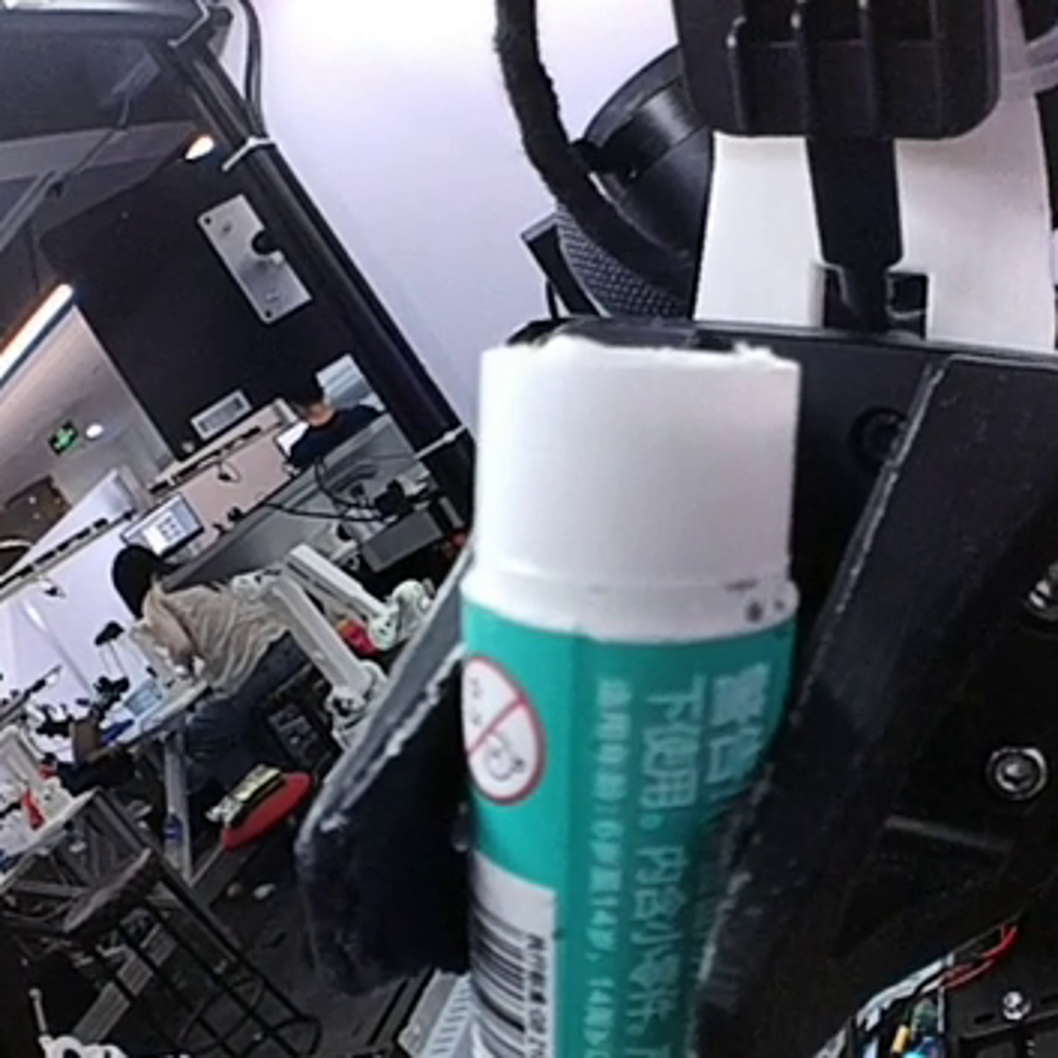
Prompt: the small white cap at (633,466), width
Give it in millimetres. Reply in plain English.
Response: The estimated width of the small white cap at (633,466) is 14 mm.

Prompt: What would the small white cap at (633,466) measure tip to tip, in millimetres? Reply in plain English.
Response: Along its longest axis, the small white cap at (633,466) measures 20 mm.

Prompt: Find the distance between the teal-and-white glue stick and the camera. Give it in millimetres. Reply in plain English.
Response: The estimated depth of the teal-and-white glue stick from the camera is 63 mm.

